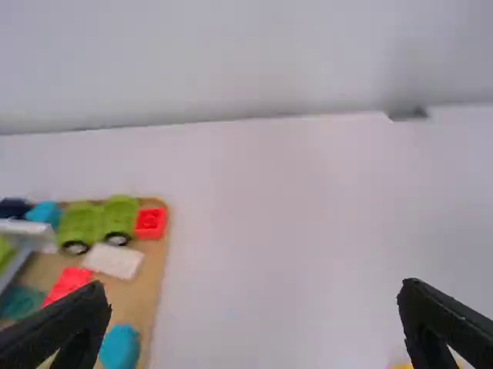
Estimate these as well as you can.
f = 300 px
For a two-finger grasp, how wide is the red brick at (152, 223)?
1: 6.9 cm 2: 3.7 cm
2
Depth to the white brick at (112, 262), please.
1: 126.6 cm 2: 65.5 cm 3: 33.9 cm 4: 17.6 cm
3
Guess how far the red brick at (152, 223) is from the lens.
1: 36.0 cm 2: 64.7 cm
1
